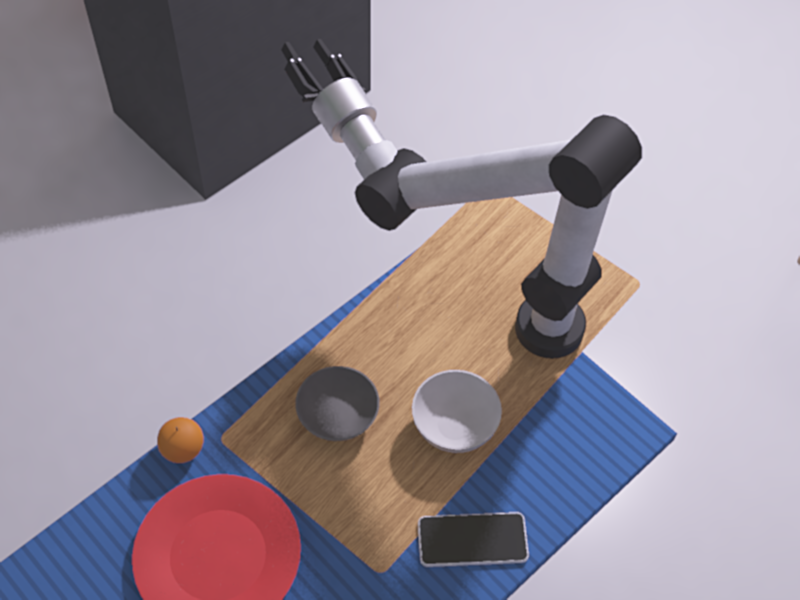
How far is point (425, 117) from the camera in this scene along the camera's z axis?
3131 millimetres

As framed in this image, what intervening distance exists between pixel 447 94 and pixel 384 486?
1650mm

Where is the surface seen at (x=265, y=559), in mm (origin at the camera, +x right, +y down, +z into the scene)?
(-198, 382, 1702)

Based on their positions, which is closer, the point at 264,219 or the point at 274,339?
the point at 274,339

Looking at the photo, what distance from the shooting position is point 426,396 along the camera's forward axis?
5.996ft

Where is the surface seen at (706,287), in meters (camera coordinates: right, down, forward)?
(0.755, -0.031, 2.849)

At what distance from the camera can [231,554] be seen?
1.71 meters

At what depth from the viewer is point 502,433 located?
1.83 m

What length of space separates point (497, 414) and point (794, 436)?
1127 mm

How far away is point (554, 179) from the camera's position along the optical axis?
1569mm

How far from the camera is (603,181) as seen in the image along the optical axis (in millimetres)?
1514

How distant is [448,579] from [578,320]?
19.08 inches

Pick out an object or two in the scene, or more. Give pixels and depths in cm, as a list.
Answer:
- phone (472, 539): 172.2 cm
- bowl (337, 403): 184.6 cm

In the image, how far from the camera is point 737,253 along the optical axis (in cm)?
290.7

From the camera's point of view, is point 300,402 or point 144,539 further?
point 300,402

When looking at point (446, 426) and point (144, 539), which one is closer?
point (144, 539)

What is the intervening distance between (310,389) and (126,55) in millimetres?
1293

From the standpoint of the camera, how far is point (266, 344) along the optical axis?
8.958ft
